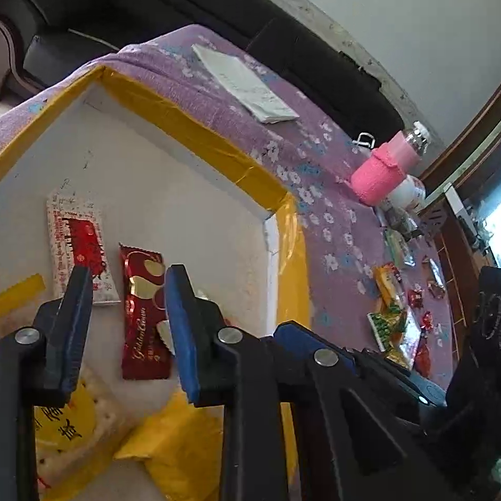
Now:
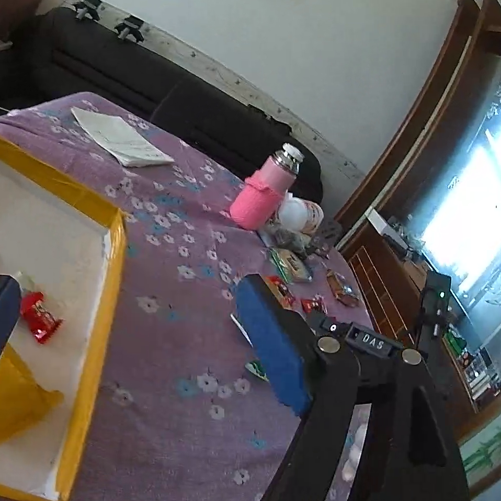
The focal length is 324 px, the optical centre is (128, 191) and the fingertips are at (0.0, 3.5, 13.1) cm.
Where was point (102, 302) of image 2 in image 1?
[281, 315]
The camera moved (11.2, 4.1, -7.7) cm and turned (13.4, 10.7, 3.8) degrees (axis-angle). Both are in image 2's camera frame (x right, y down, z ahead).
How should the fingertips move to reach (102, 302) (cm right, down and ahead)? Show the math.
In image 1: (281, 315)
Lens distortion: too large to triangulate
Estimated depth ≈ 28.7 cm
Right of the camera ≈ -2.3 cm
Down from the camera ≈ 10.3 cm
Offset = (right, down, depth) − fingertips = (-2.3, 10.3, 28.7) − (0.0, 3.5, 13.1) = (-2.3, 6.8, 15.6) cm
Between the fingers? no
